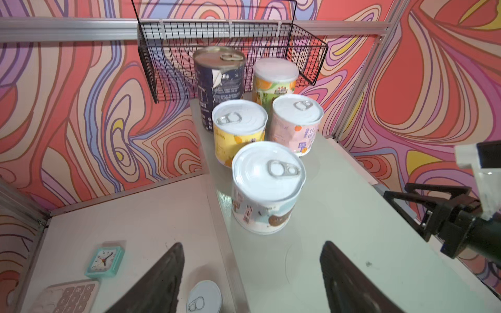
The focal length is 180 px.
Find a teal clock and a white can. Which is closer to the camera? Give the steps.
Teal clock: at (105, 261), depth ≈ 44.5 cm
White can: at (267, 186), depth ≈ 16.5 cm
Comparison: 16.5 < 44.5
Closer to the camera: white can
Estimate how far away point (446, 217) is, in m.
0.23
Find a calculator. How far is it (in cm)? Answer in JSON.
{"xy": [68, 296], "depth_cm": 40.2}
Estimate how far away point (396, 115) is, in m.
0.67
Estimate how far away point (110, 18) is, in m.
0.36
